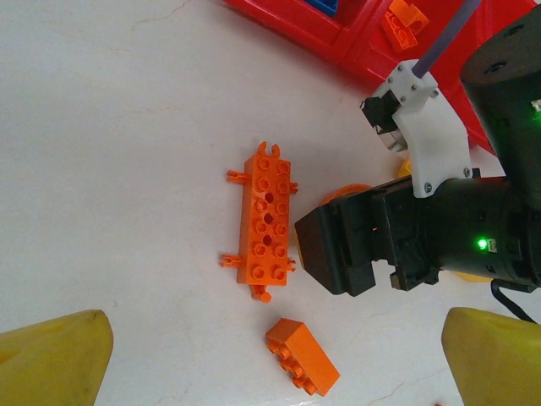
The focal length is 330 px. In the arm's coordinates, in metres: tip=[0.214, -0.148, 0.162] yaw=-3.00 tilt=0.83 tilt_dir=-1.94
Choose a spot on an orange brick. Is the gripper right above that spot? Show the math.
Orange brick: pixel (290, 340)
Where the gripper would land: (173, 305)
Gap right in the image ≈ 0.071 m
Gap up in the image ≈ -0.023 m
Image right, in the arm's axes = (cos(yaw), sin(yaw)) = (cos(-3.00), sin(-3.00)) = (-0.990, -0.141)
Image up, in the arm's axes = (-sin(yaw), cos(yaw)) = (0.141, -0.990)
Move = gap right * image right + gap up * image up = 0.071 * (-0.990, -0.141) + (-0.023) * (0.141, -0.990) = (-0.074, 0.013) m
Goal = tip + move = (0.214, -0.148) + (-0.074, 0.013) = (0.140, -0.135) m
Length of the move = sqrt((-0.074)^2 + 0.013^2) = 0.075 m
Lined up (within 0.02 m)? 0.075 >= 0.02, so no
